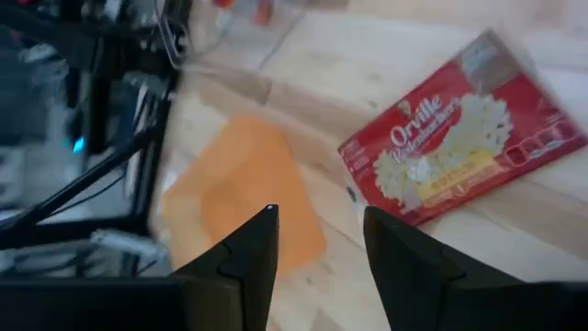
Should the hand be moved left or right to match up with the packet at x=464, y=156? right
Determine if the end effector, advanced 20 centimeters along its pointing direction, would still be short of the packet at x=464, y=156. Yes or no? No
